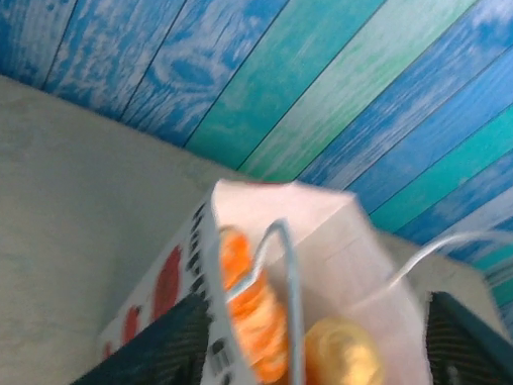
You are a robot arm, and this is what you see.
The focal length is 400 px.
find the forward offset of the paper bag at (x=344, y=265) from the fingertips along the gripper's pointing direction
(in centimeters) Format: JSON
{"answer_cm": 17}
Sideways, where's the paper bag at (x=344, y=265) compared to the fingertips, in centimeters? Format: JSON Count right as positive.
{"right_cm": 2}
